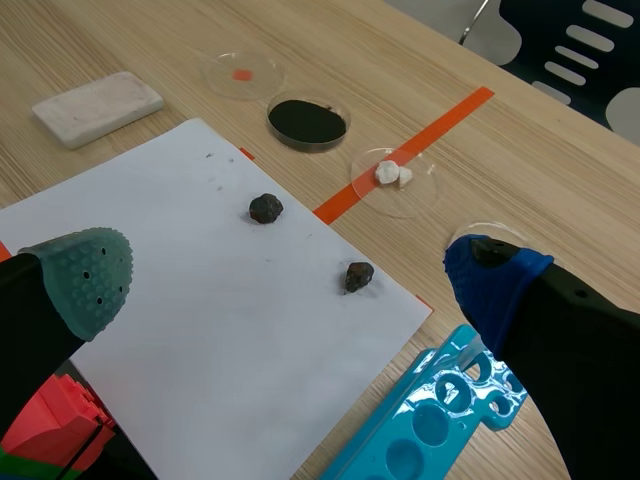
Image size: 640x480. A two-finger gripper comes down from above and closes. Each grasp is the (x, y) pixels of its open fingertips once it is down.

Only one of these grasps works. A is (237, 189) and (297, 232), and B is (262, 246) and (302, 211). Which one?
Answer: A

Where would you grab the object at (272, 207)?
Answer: [[237, 210], [294, 212]]

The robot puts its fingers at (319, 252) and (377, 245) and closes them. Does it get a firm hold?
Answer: No

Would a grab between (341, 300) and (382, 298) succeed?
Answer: No

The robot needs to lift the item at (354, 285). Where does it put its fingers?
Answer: [[333, 269], [380, 290]]

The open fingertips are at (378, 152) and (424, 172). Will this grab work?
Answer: No

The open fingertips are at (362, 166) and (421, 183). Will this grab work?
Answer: Yes

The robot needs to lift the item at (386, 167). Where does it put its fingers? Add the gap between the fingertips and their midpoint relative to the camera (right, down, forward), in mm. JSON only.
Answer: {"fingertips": [[369, 165], [416, 187]], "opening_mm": 52, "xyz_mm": [65, -60, 386]}

